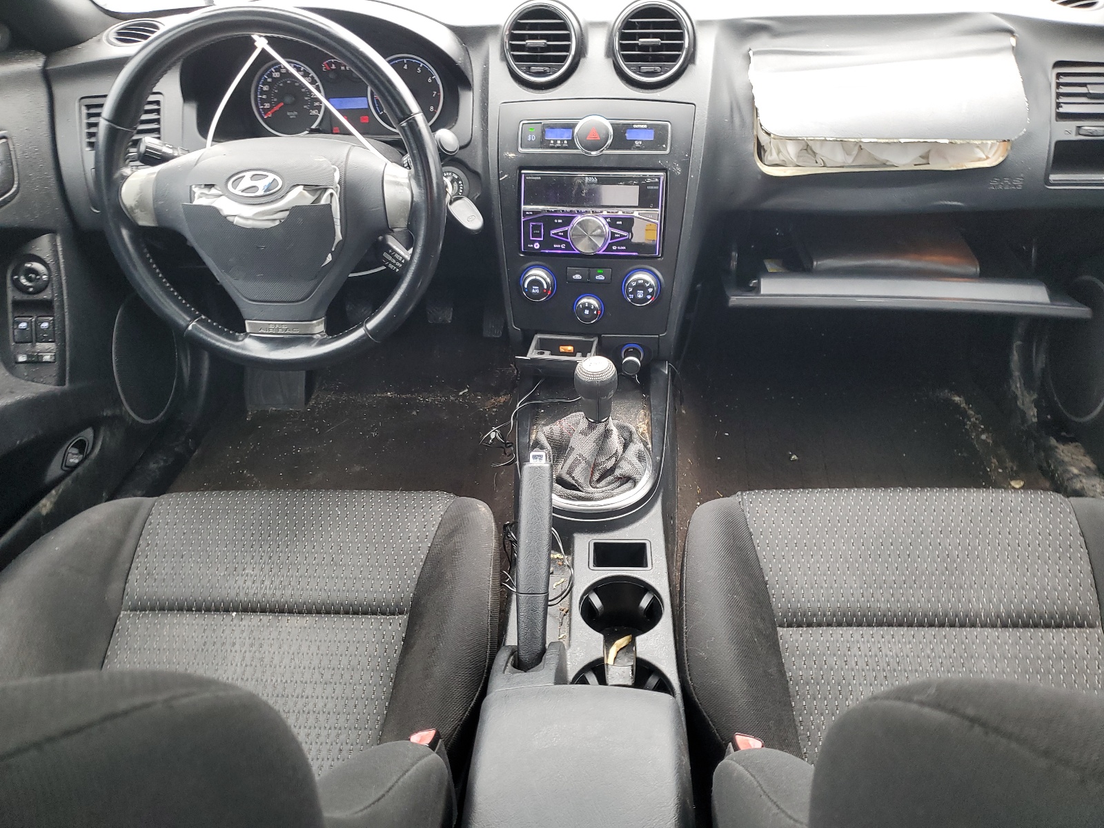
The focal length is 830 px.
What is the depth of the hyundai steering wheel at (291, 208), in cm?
92.5
